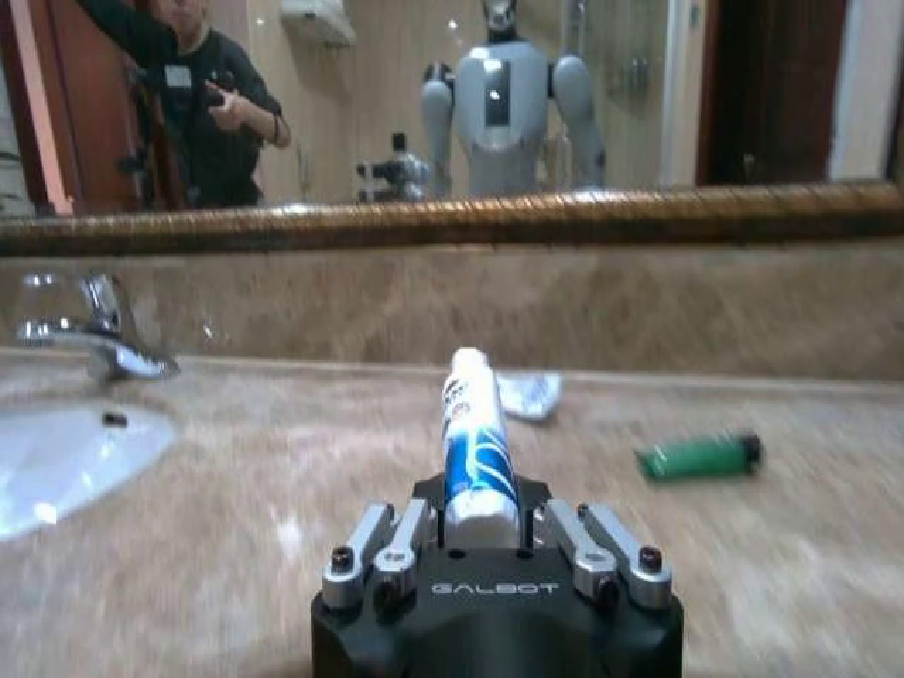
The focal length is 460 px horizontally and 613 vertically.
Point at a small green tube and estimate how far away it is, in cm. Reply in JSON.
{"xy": [716, 455], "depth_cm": 39.4}
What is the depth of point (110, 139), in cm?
199.9
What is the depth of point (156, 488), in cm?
42.3
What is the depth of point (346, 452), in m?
0.47
